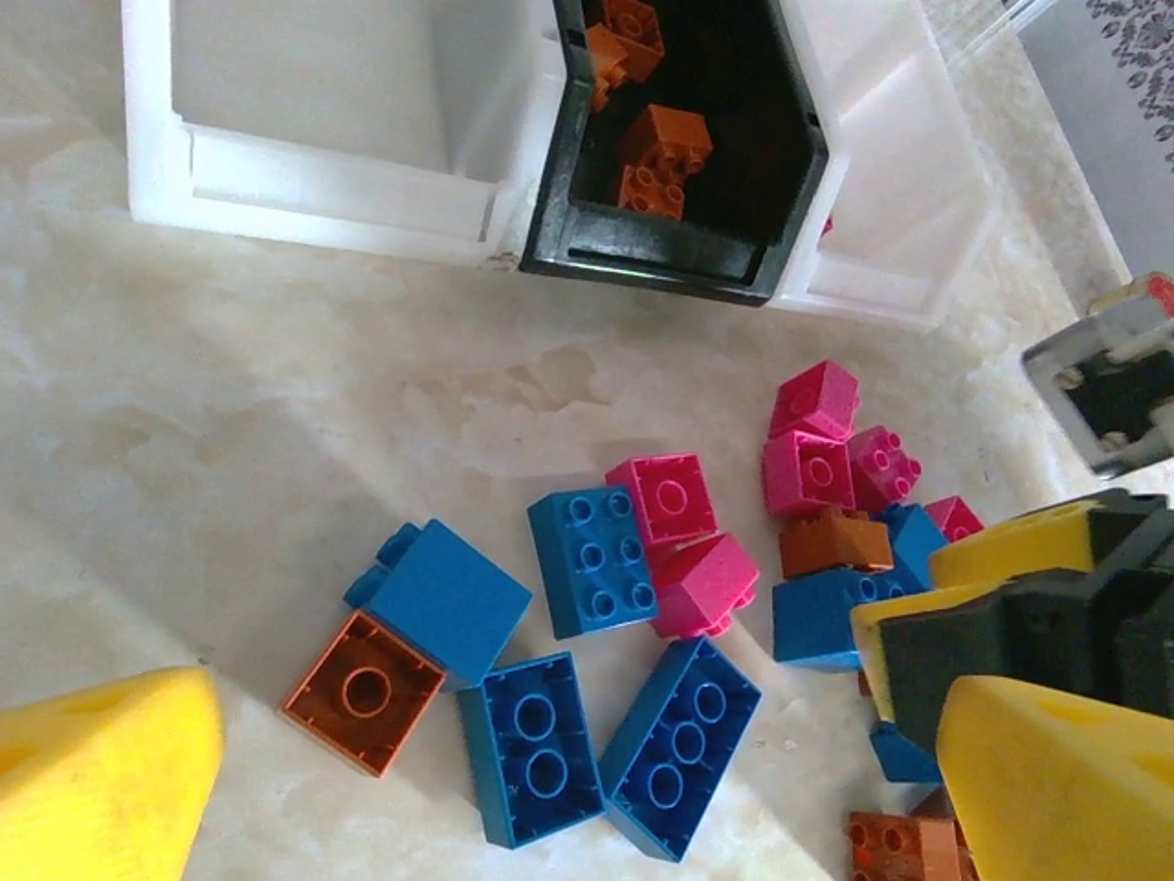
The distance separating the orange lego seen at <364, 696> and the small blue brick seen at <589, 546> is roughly 84 mm.
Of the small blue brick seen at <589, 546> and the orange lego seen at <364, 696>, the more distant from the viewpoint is the small blue brick.
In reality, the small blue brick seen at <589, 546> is 35 mm wide.
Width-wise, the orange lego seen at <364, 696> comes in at 32 mm.
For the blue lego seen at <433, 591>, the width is 32 mm.
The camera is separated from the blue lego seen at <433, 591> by 201 mm.
